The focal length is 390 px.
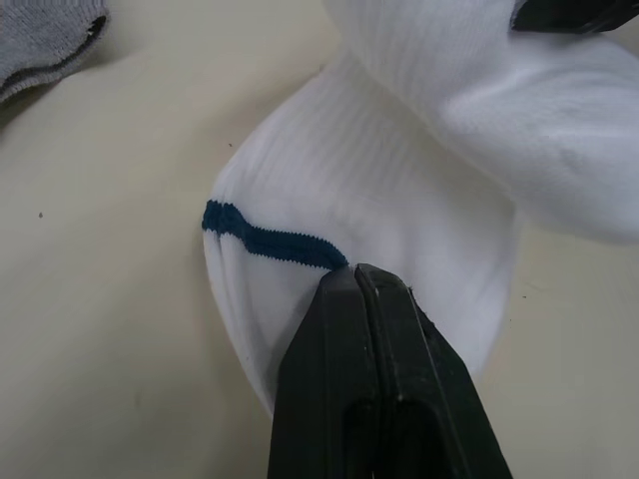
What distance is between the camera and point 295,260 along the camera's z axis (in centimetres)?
9.7

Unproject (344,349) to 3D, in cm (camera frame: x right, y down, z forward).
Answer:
(0.4, 1.7, 6.2)

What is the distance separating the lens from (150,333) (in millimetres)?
93

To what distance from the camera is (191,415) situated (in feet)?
0.288

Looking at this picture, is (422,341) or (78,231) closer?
(422,341)

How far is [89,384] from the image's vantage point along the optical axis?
0.291 ft

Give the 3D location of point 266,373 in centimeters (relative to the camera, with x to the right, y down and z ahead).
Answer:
(-1.2, 2.9, 8.5)

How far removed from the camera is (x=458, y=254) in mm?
109

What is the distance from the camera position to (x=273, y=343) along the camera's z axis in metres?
0.086

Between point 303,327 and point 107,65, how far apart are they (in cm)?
12.1

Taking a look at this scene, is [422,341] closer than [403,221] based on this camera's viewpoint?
Yes

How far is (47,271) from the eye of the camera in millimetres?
98

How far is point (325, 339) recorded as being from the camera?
0.063m

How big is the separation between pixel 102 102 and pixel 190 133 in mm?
33

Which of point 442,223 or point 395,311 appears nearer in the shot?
point 395,311

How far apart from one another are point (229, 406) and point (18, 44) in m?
0.117

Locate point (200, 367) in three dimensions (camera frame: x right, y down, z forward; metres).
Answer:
(-0.027, 0.030, 0.090)

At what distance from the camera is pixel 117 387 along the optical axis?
89 millimetres

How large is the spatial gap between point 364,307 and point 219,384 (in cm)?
4.1

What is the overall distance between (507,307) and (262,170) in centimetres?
8.2
